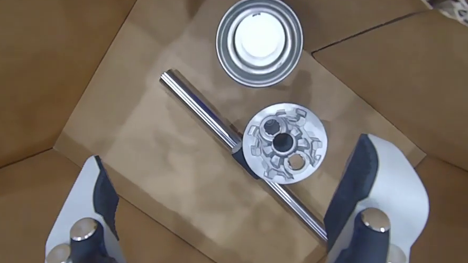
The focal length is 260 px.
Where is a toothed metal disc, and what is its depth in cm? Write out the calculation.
Location: (283, 138)
Edges: (248, 165), (320, 122)
Span in the image = √((320 − 248)² + (165 − 122)²) = 84 px
Actual span ≈ 6.0 cm
Distance from the camera = focal length × actual span / span in the image = 260 × 6.0 / 84 = 18.6 cm
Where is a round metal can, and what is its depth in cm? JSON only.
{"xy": [260, 37], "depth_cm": 11.8}
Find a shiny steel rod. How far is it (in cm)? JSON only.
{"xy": [173, 80], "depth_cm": 21.9}
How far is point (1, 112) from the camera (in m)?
0.157
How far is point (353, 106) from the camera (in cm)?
22.8
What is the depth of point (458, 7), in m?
0.067
